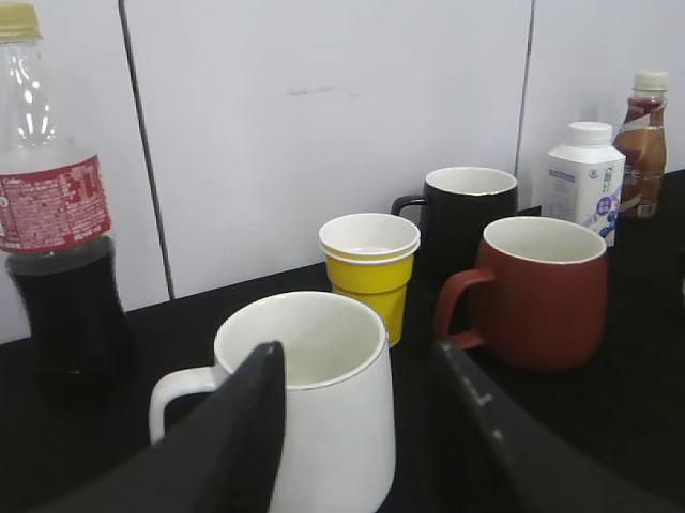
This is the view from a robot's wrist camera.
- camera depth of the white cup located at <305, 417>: 22 centimeters
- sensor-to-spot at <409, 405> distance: 32 centimeters
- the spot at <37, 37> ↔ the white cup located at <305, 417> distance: 25 centimeters
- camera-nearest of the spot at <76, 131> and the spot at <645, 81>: the spot at <76, 131>
